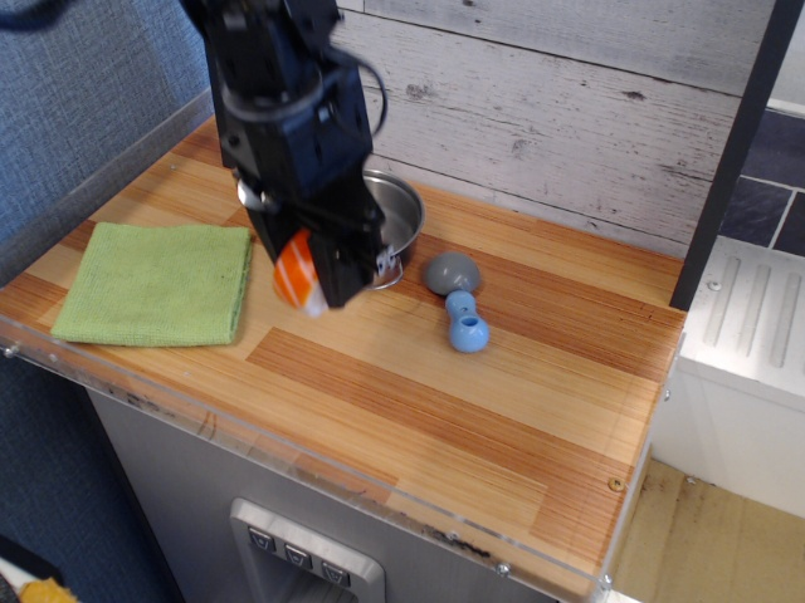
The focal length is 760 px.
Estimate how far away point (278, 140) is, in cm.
30.2
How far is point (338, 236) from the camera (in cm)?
32.6
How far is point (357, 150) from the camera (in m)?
0.34
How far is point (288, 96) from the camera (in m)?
0.29
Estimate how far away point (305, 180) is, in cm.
32.0
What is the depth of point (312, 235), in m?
0.33
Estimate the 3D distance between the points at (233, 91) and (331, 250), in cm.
7.6
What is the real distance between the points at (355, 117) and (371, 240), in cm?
5.4
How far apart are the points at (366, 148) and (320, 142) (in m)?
0.03
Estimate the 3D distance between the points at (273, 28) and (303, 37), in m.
0.01
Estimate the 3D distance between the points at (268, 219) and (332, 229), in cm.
4.7
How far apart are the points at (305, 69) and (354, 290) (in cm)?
11.2
